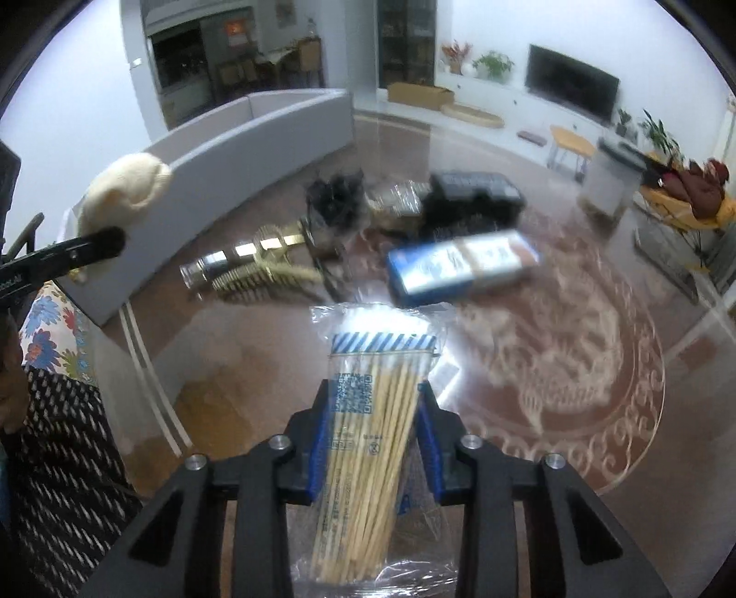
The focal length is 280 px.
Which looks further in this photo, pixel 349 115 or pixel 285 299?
pixel 349 115

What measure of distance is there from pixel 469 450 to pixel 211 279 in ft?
0.847

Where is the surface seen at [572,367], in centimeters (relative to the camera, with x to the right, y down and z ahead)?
(16.4, 4.3, 18.9)

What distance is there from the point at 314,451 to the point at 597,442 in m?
0.212

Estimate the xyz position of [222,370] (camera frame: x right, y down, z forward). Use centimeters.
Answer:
(-11.9, 4.4, 19.8)

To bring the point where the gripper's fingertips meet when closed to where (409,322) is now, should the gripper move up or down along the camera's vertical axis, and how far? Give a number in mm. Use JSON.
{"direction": "up", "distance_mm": 33}

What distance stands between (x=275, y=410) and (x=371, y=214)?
0.609ft

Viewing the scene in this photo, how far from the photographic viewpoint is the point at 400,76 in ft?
7.827

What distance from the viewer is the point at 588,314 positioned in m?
0.217

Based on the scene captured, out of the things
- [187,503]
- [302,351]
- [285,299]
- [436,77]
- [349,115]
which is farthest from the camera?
[436,77]

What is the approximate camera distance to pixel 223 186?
284mm

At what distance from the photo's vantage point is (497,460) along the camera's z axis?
0.065 m

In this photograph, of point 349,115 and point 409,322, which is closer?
point 409,322

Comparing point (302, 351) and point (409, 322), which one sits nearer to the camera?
point (409, 322)

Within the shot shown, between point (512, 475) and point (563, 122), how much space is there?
289.7 cm

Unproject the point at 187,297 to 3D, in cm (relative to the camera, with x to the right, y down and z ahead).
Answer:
(-18.9, -1.8, 24.4)

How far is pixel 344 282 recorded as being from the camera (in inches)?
9.65

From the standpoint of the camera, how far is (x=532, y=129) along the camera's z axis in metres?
1.901

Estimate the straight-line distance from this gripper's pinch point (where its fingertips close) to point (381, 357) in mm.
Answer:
25

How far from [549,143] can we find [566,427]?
281.4 cm

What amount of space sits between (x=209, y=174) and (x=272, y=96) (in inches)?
12.81

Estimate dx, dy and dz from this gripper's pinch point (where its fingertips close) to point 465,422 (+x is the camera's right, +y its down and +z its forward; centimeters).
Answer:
(6.1, 3.5, 4.3)

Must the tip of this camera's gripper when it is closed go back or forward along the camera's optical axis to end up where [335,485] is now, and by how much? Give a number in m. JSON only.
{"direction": "back", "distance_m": 0.035}

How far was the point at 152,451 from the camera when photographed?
0.155 meters

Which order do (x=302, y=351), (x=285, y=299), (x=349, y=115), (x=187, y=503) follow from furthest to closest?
(x=349, y=115) → (x=285, y=299) → (x=302, y=351) → (x=187, y=503)

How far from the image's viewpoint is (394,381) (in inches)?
4.34

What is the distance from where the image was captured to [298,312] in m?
0.228
